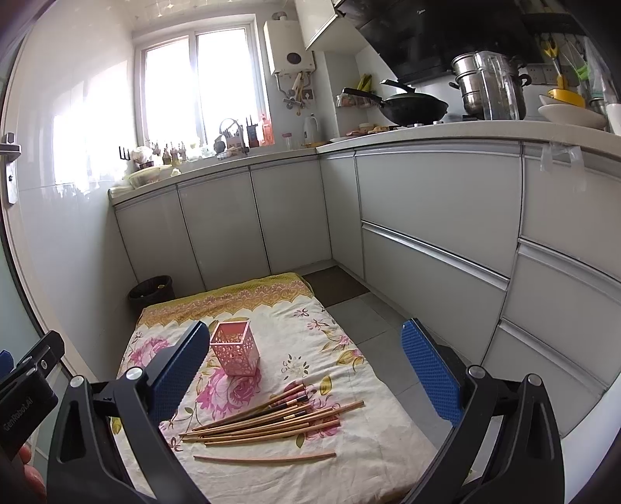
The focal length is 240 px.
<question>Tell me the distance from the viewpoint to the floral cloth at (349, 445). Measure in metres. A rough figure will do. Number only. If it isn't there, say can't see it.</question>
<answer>0.28</answer>
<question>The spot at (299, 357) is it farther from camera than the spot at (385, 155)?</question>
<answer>no</answer>
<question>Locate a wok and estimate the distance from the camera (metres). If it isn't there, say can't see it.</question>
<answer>(410, 106), 0.77 metres</answer>
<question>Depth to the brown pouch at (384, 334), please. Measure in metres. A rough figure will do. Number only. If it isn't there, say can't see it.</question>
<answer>can't see it</answer>
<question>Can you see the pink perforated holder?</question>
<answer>yes</answer>
